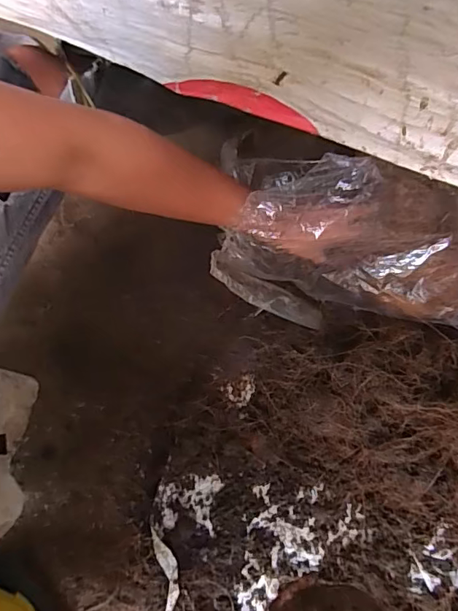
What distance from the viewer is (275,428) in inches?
24.87

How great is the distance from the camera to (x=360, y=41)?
38.6 centimetres

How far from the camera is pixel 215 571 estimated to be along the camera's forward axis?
59.8 centimetres

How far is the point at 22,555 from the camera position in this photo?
638 millimetres

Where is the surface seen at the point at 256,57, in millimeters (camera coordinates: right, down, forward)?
(28, -226, 430)

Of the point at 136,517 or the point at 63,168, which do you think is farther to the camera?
the point at 136,517

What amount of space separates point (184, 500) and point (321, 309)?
0.332 m

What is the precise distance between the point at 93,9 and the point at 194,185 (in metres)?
0.195

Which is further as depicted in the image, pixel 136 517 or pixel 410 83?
pixel 136 517

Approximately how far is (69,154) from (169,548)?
1.618 ft

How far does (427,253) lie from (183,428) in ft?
1.315

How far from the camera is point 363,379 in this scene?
59.7 centimetres

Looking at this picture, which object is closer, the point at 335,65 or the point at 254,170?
the point at 335,65

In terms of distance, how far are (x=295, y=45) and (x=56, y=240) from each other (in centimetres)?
49.5

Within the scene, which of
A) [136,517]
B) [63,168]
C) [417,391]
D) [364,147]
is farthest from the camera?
[136,517]

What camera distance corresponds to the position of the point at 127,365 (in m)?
0.694

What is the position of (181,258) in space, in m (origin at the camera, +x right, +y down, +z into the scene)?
(-0.068, -0.070, 0.730)

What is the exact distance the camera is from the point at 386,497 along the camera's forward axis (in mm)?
591

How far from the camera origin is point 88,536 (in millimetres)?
627

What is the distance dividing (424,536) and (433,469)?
99 millimetres

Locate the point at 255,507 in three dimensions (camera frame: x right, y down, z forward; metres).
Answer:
(0.040, 0.276, 0.619)

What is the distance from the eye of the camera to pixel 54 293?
0.730m

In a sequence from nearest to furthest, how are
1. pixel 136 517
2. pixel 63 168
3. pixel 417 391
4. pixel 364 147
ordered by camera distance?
pixel 63 168
pixel 364 147
pixel 417 391
pixel 136 517
